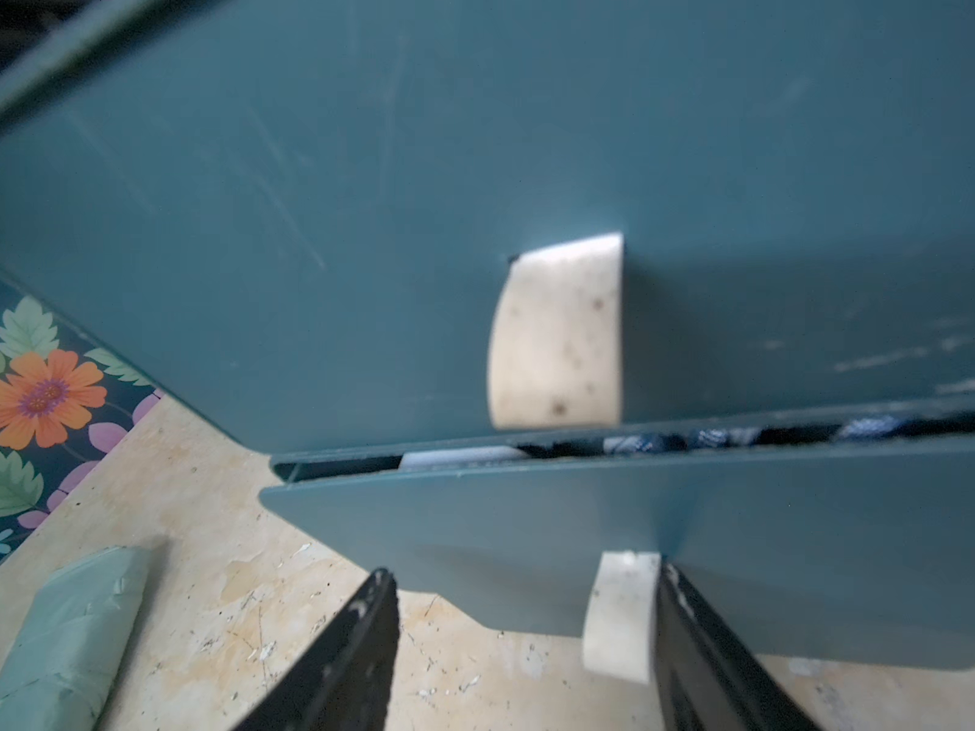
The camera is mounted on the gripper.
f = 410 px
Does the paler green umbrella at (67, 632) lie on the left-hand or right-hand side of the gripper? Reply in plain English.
To center on the paler green umbrella at (67, 632), the arm must translate left.

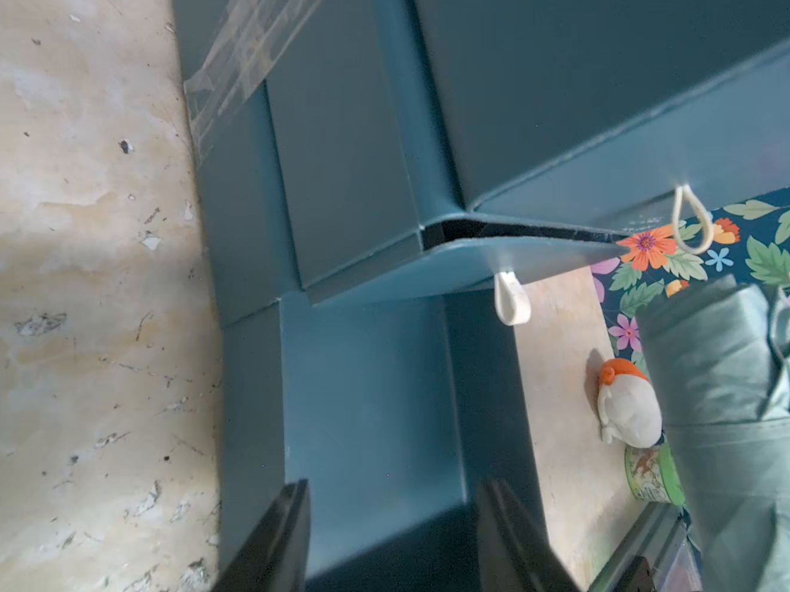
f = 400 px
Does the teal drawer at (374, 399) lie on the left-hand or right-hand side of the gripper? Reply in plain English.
To center on the teal drawer at (374, 399), the arm must translate left.

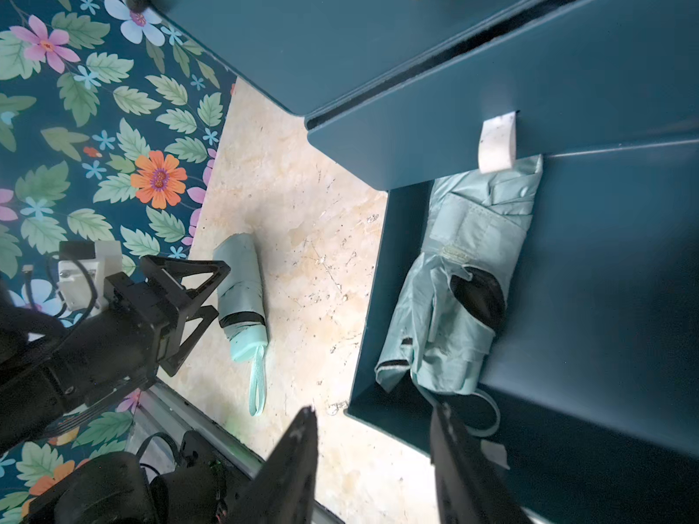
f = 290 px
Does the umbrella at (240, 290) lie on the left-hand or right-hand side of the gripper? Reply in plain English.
To center on the umbrella at (240, 290), the arm must translate left.

